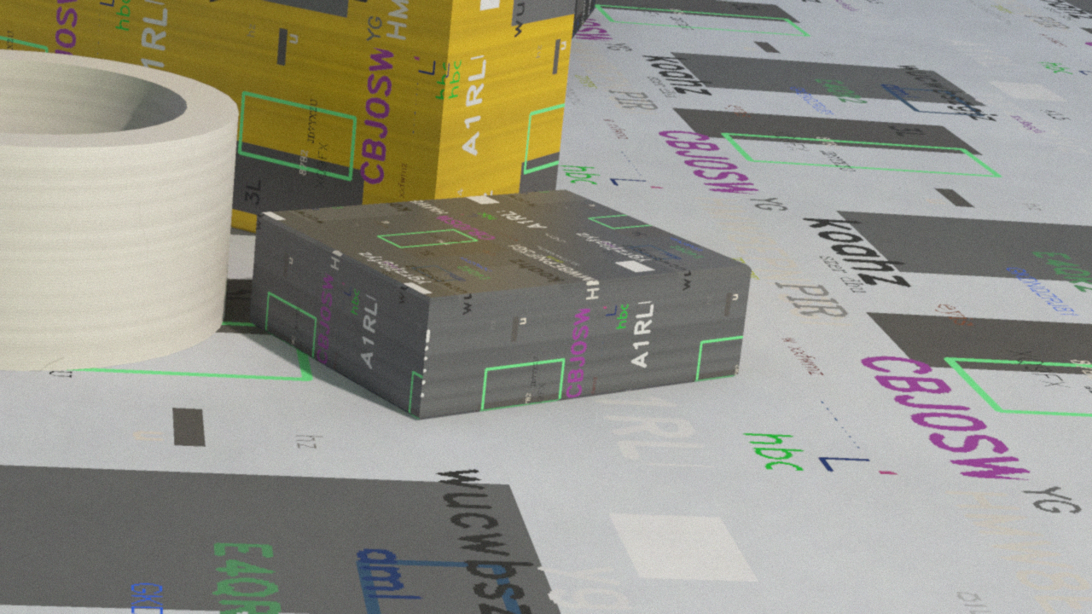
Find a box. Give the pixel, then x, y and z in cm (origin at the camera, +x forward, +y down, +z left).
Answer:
(496, 299), at (51.9, -0.2, 1.0)

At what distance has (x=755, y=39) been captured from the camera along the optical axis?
1.006 meters

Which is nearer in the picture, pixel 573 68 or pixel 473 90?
pixel 473 90

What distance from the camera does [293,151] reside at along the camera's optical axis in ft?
2.075

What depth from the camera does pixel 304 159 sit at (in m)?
0.631

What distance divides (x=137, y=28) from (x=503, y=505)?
0.229 metres

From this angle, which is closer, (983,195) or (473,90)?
(473,90)

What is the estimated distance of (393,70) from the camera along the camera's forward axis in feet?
2.010

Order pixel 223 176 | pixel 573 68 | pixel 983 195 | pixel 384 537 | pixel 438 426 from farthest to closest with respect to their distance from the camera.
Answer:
1. pixel 573 68
2. pixel 983 195
3. pixel 223 176
4. pixel 438 426
5. pixel 384 537

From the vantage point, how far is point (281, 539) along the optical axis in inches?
17.60

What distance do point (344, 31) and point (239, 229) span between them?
0.063m

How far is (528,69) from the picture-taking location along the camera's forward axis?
0.641 metres

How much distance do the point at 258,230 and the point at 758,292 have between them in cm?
14.2

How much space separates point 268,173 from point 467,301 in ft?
0.456

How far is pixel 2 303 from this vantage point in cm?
51.6

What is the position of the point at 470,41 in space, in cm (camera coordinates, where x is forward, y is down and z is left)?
(61.2, -6.5, 1.8)

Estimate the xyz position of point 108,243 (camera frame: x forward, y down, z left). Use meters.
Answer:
(0.521, -0.013, 0.091)

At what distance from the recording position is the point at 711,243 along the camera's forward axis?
0.682 meters
